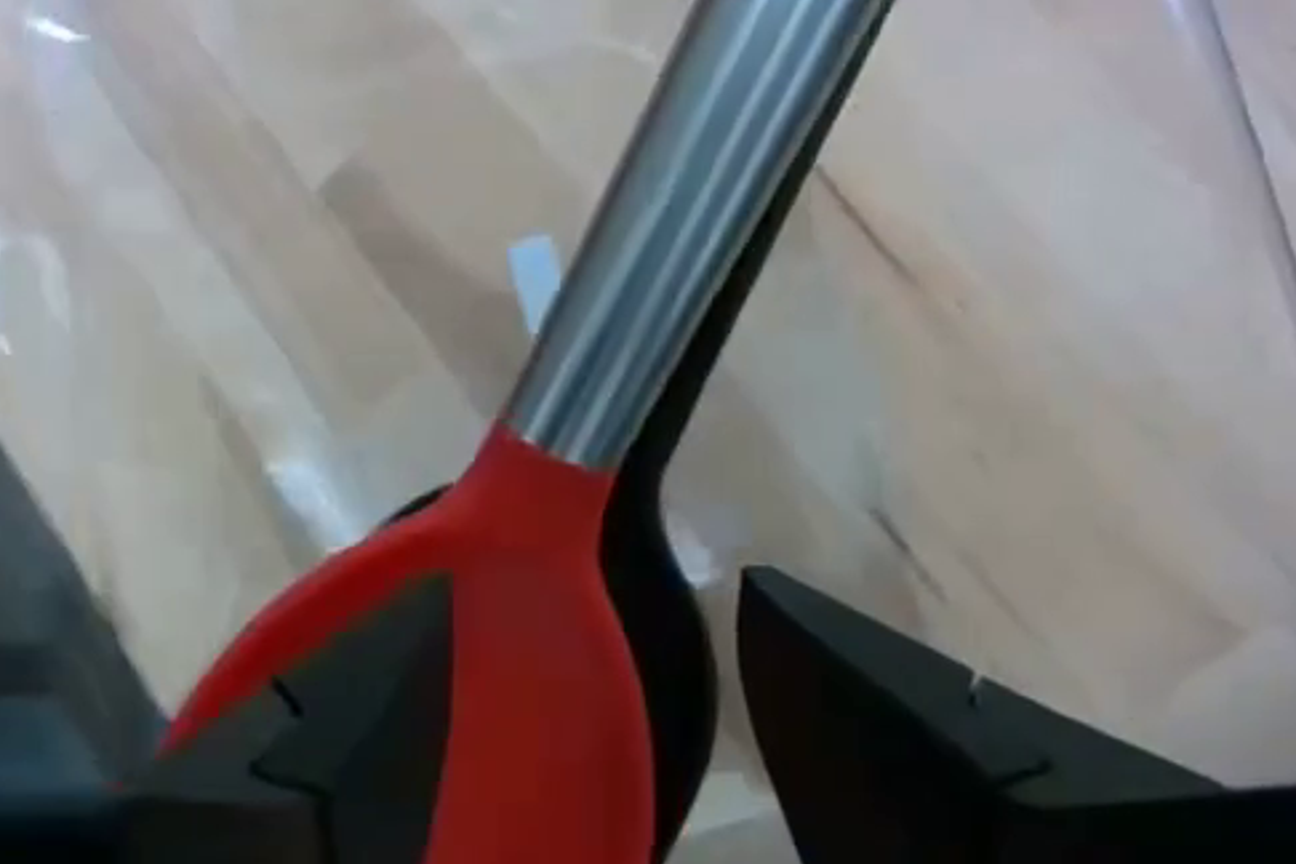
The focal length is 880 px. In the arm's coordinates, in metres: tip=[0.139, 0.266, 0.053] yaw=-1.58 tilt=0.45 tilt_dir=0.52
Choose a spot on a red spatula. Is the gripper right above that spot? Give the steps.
Red spatula: at (542, 814)
Going straight down, the gripper lands at: (624, 619)
Offset right in the image ~ -0.010 m
Offset up in the image ~ -0.025 m
Image right, in the arm's axes = (cos(yaw), sin(yaw)) = (cos(-1.58), sin(-1.58)) = (-0.009, -1.000)
Image up, in the arm's axes = (-sin(yaw), cos(yaw)) = (1.000, -0.009)
Move = offset right * image right + offset up * image up = -0.010 * (-0.009, -1.000) + (-0.025) * (1.000, -0.009) = (-0.025, 0.010) m
Goal = tip + move = (0.139, 0.266) + (-0.025, 0.010) = (0.114, 0.276) m
Distance to move = sqrt((-0.025)**2 + 0.010**2) = 0.027 m
Lined up (within 0.02 m)? 0.027 >= 0.02, so no
